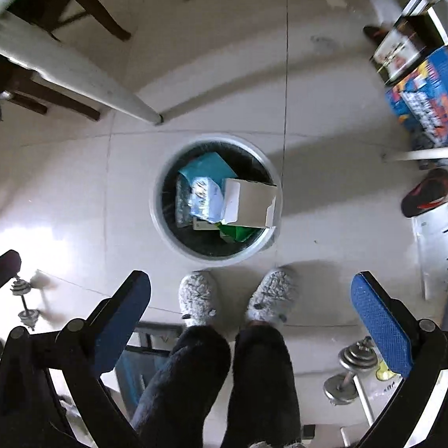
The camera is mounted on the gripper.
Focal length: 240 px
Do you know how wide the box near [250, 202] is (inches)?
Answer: 3.4 in
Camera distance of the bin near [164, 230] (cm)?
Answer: 45.0 cm
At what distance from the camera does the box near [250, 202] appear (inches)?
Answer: 15.5 in
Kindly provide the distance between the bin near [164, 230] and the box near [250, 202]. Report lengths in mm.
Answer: 186 mm
